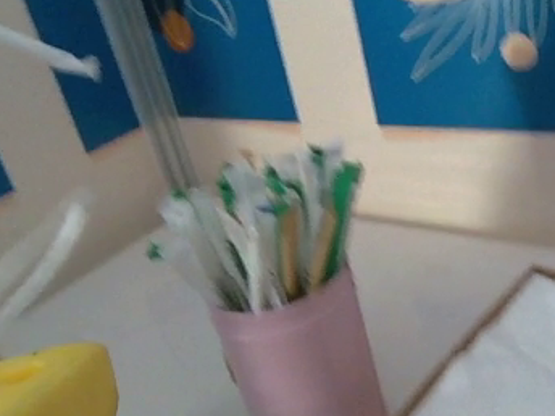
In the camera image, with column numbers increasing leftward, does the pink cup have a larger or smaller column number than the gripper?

larger

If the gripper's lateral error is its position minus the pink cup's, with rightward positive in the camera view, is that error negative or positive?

positive

